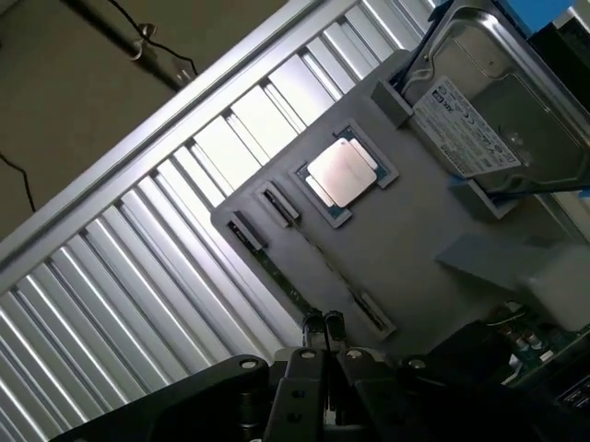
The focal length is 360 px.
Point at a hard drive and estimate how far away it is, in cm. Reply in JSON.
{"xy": [479, 121], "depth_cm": 18.7}
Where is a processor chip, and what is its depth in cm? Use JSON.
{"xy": [341, 171], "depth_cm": 27.1}
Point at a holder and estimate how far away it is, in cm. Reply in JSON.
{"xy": [415, 250], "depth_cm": 28.2}
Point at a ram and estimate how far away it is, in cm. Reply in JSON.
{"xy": [278, 276], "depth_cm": 27.7}
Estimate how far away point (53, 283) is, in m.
0.31
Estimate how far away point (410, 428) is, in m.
0.07
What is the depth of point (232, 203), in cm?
29.2
